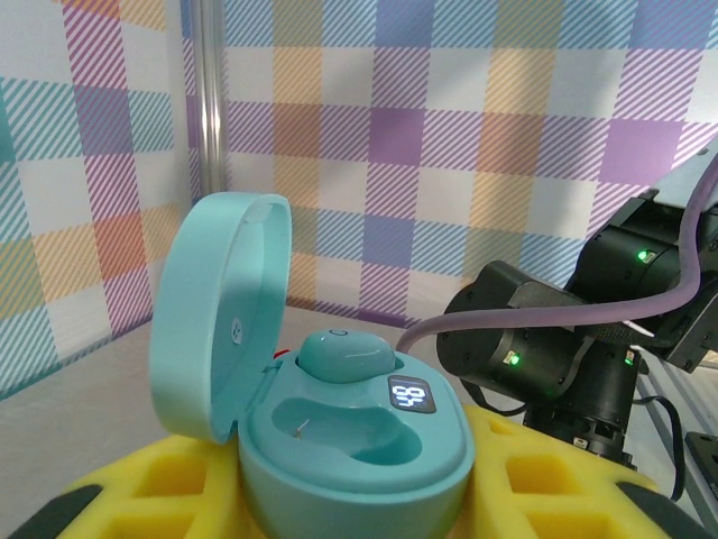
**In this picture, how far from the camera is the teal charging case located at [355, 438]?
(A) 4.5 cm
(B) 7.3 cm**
B

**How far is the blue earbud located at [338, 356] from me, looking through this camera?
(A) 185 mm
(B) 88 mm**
B

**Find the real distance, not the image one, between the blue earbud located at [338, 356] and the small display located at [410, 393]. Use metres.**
0.016 m.

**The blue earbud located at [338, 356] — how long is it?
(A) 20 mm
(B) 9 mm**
A

